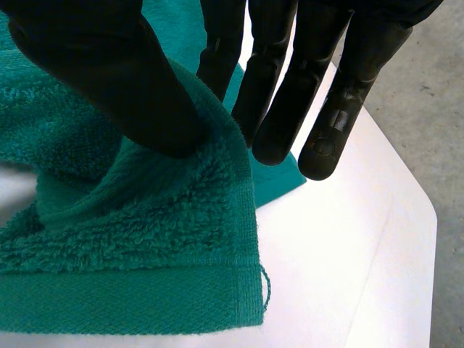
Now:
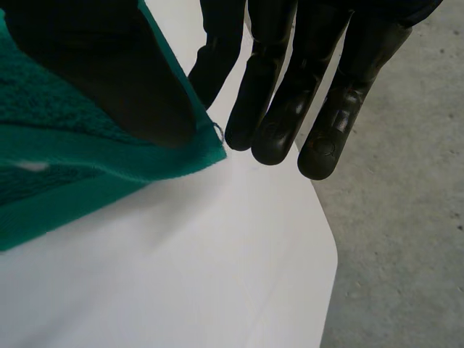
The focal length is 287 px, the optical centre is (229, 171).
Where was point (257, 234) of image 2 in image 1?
[359, 195]
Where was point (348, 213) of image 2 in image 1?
[439, 171]
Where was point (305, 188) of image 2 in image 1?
[390, 156]
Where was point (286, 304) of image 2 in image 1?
[394, 250]
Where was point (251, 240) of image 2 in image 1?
[355, 200]
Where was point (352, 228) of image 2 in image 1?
[446, 184]
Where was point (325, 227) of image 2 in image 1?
[417, 188]
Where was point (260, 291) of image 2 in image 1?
[371, 238]
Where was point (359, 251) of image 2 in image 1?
[459, 205]
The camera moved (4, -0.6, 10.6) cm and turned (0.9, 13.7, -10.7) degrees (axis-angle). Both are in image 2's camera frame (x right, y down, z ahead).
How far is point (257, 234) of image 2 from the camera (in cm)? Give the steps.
Same point in image 1: (359, 195)
Lens distortion: small
With the camera's turn undone = (359, 195) rotated by (-0.9, -13.7, 10.7) degrees = (277, 214)
Parallax in x = 277 - 257 = 20 px
Pixels from centre = 277 - 229 = 48 px
Depth = (focal length * move right - pixels from centre * move ahead) / parallax = (287 * 4 - 48 * 10.6) / 20 = (1148 - 508.8) / 20 = 639.2 / 20 = 32.0 cm
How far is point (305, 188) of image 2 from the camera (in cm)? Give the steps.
Same point in image 1: (390, 156)
Lens distortion: small
With the camera's turn undone = (390, 156) rotated by (-0.9, -13.7, 10.7) degrees = (309, 183)
Parallax in y = 183 - 188 = -5 px, too small to triangulate
Estimated depth ~ 51.9 cm
